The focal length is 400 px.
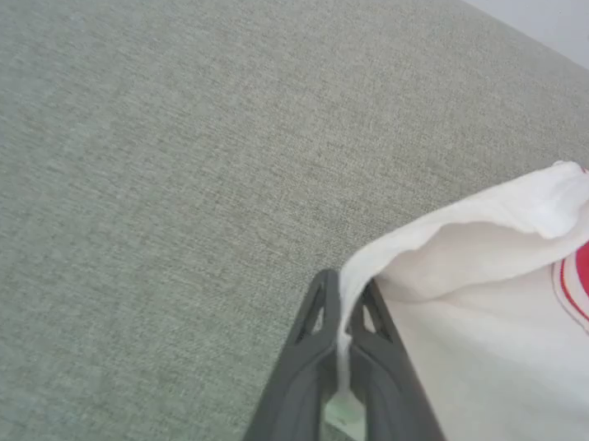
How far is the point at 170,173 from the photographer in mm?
157

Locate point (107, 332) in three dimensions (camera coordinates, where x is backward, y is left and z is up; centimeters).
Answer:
(-12.7, 5.5, -3.4)

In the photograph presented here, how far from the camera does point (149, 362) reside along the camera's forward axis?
0.409 ft

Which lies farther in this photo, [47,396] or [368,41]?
[368,41]

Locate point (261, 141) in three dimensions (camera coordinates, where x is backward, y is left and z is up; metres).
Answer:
(-0.172, 0.013, 0.032)

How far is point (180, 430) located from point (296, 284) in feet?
0.184

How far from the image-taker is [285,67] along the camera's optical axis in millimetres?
203

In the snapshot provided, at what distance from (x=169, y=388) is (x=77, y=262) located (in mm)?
50

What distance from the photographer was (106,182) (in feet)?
0.499

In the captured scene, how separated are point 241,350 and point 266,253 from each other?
0.035 metres

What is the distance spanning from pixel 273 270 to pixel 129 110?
0.283 feet

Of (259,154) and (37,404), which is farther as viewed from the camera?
(259,154)

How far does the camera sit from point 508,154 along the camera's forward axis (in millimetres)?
199

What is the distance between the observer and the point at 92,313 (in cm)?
12.9

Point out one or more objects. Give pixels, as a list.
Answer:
- sleeve (493, 347)

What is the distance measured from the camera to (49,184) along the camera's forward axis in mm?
149

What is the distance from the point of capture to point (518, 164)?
196 millimetres

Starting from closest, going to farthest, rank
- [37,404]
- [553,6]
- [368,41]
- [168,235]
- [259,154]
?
1. [37,404]
2. [168,235]
3. [259,154]
4. [368,41]
5. [553,6]
